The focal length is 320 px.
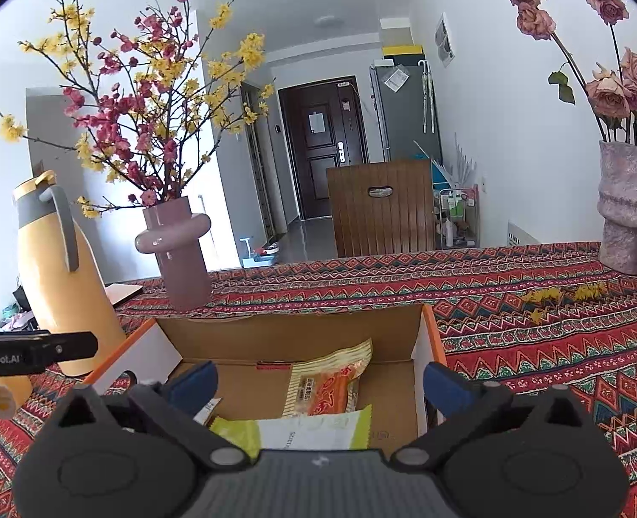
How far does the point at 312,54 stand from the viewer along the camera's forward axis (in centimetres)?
384.2

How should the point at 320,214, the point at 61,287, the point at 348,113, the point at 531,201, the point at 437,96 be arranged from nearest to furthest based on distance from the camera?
the point at 61,287 < the point at 531,201 < the point at 437,96 < the point at 348,113 < the point at 320,214

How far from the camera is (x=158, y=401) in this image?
7.0 cm

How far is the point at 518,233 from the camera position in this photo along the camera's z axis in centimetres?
121.9

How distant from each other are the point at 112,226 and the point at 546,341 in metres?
3.93

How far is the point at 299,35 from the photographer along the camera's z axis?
3454 mm

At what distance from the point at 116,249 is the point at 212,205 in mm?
1491

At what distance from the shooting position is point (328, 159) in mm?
4683

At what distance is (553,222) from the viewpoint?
0.90 metres

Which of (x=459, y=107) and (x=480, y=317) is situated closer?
(x=480, y=317)

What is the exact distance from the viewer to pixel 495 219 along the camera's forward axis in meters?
1.55

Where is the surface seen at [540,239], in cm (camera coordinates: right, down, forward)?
(87.2, -9.7, 102.0)

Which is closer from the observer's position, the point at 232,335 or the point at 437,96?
the point at 232,335

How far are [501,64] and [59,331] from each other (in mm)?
1712

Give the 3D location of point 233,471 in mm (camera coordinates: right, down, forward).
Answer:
(-16, 39, 48)

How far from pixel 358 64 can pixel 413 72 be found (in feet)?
5.41

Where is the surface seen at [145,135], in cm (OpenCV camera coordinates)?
(-25.0, -18.5, 38.5)

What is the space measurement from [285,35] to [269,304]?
165.36 inches

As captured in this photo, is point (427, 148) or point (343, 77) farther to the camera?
point (343, 77)

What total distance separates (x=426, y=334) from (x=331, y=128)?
4.72 meters

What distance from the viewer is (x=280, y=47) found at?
374.6cm

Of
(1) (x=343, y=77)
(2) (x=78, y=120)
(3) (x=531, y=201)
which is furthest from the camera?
(1) (x=343, y=77)

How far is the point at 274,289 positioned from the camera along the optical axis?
1.882 feet
